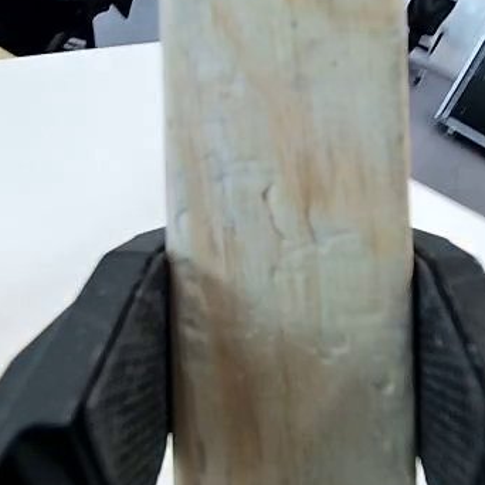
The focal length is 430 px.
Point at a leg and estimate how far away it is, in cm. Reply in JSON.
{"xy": [290, 175], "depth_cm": 7.1}
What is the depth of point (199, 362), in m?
0.07
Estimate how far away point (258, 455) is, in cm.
7.2
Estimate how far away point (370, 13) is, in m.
0.07
